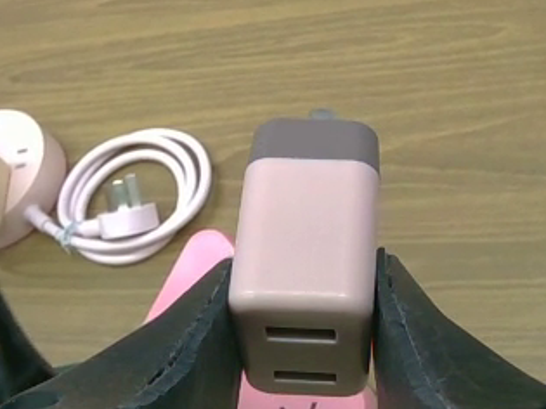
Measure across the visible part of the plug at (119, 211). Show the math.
Actual span ≈ 3.0 cm
Opposite edges: (98, 221), (144, 201)
Apparent span = √((144 - 98)² + (221 - 201)²) = 50 px
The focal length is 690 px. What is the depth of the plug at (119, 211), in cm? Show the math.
Distance from the camera = focal length · actual span / apparent span = 690 · 3.0 / 50 = 41.4 cm
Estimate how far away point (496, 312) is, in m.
0.364
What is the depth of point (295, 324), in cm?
12.2
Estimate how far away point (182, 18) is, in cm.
54.1
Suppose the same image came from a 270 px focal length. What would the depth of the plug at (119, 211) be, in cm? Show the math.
Distance from the camera = focal length · actual span / apparent span = 270 · 3.0 / 50 = 16.2 cm
